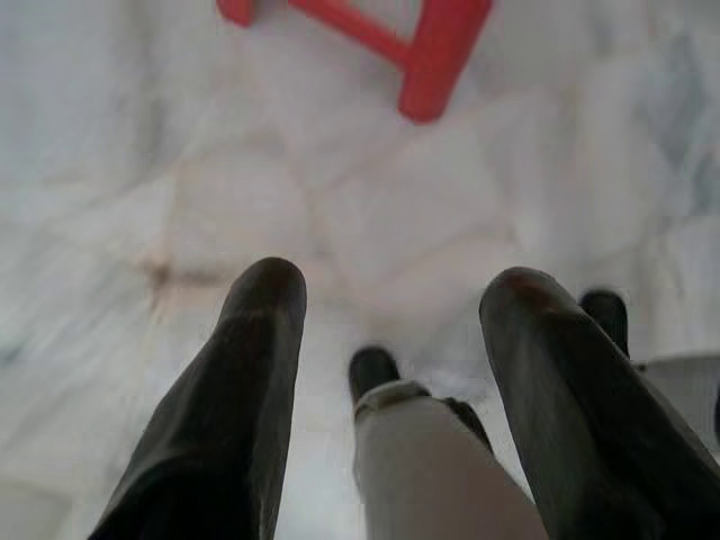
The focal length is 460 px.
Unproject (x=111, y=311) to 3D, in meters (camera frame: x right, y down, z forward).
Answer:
(-0.336, 0.052, 0.606)

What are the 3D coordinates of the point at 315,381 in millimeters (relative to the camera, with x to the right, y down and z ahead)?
(-66, 151, 625)

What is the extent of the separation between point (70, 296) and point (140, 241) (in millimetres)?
116

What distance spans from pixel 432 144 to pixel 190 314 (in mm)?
408

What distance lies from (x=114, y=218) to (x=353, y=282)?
33.4 cm

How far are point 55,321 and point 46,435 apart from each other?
151 mm

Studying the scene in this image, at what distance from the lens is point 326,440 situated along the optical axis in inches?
24.63

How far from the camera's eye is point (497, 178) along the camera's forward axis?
651 mm

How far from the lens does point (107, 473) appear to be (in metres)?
0.60

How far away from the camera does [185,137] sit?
0.62 metres

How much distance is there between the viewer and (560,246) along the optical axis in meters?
0.66

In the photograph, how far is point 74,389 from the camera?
1.972 feet

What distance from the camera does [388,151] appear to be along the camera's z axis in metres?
0.64

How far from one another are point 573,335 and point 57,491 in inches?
29.01

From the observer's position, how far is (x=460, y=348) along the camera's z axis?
0.64 m

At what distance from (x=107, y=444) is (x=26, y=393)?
0.411 feet

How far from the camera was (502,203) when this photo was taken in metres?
0.65

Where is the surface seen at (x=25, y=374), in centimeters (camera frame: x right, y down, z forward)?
(-44.6, 13.5, 59.7)
